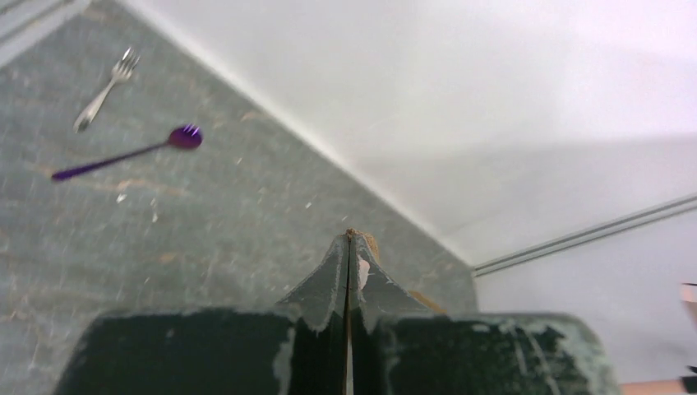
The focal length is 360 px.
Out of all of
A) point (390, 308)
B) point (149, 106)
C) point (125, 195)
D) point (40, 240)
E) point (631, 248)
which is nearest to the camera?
point (390, 308)

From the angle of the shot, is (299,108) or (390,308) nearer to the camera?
(390,308)

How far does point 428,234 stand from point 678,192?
0.581 m

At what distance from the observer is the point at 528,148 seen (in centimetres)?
76.8

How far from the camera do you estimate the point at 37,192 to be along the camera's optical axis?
15.66 inches

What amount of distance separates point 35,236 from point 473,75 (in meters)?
0.686

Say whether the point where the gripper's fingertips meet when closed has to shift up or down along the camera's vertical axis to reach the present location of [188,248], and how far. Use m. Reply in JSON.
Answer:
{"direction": "down", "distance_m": 0.051}

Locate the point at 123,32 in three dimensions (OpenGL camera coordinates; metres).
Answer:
(-0.371, 0.267, -0.565)

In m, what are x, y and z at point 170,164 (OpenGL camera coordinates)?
(-0.275, 0.051, -0.529)

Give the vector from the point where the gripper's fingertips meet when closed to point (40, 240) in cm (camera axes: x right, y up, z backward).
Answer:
(-33.9, -2.7, -23.3)

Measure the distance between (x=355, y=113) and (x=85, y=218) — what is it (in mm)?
500

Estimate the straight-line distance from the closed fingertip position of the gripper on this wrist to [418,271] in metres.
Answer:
0.769

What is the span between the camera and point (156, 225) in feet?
1.563

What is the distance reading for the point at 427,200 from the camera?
921 millimetres

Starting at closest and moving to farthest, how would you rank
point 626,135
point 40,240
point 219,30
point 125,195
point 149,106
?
point 40,240
point 125,195
point 149,106
point 219,30
point 626,135

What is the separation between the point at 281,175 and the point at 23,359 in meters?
0.437

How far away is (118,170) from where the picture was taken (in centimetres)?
47.1

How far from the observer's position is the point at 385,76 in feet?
2.218

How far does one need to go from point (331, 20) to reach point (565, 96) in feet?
1.501

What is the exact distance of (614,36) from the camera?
57.9 centimetres

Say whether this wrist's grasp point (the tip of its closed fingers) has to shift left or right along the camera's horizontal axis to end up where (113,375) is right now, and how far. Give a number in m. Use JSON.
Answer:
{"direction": "left", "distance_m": 0.018}

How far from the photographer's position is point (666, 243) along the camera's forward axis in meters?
0.812

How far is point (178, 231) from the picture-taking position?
496mm

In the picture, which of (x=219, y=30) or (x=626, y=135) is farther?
(x=626, y=135)

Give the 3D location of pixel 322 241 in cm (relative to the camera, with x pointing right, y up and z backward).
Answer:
(-6.1, -8.3, -68.9)

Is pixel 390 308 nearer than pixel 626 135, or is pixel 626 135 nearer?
pixel 390 308

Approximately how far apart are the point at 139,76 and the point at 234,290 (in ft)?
1.202
